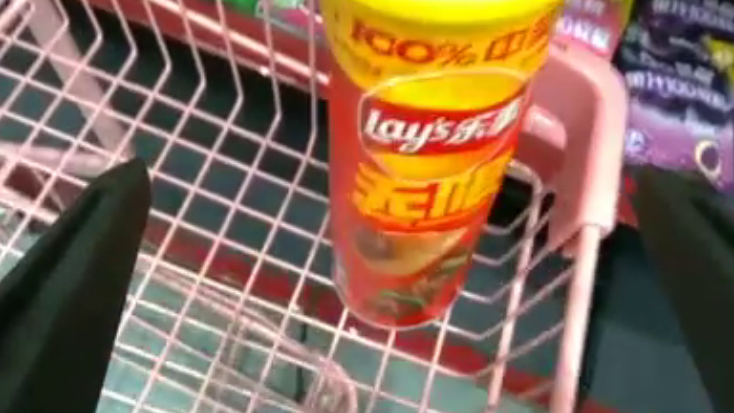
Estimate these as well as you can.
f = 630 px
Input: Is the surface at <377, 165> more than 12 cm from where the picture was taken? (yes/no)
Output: yes
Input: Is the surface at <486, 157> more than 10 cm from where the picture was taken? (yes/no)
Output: yes
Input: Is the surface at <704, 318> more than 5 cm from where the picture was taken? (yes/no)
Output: yes
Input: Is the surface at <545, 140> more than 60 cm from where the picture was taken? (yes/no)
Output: no
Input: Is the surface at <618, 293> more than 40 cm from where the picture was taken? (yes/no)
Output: yes
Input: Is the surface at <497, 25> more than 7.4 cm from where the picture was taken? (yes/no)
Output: yes
